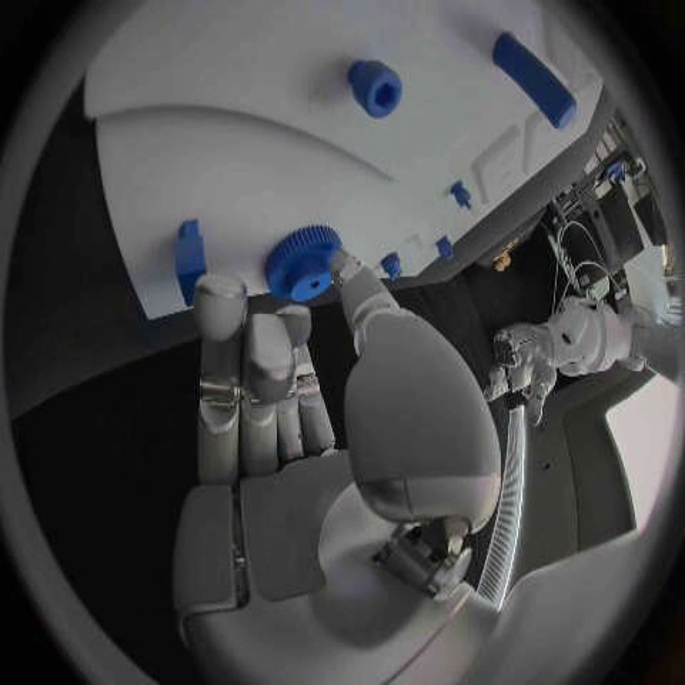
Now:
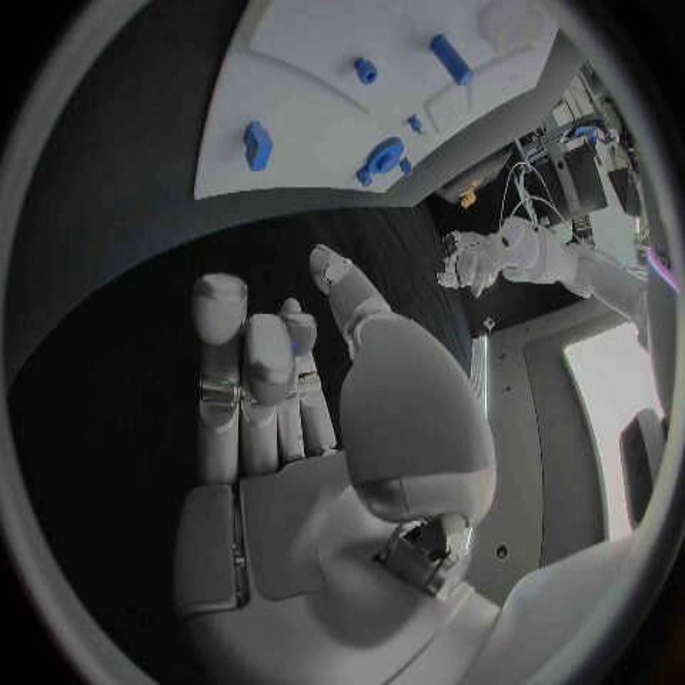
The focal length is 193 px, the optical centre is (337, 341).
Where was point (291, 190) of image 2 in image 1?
hidden
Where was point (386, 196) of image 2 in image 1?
[418, 278]
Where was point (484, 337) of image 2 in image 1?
[521, 406]
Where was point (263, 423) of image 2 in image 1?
moved
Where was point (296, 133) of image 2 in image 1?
[273, 225]
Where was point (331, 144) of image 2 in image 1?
[340, 233]
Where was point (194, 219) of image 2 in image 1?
[165, 331]
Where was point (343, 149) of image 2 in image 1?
[359, 236]
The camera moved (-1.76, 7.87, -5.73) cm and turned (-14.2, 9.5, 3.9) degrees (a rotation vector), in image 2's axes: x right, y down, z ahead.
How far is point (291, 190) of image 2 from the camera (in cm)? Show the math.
In image 1: hidden, so can't triangulate
Estimated depth ≈ 22.3 cm
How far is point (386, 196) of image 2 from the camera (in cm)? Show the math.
In image 1: (418, 278)
Lens distortion: too large to triangulate
Estimated depth ≈ 44.0 cm
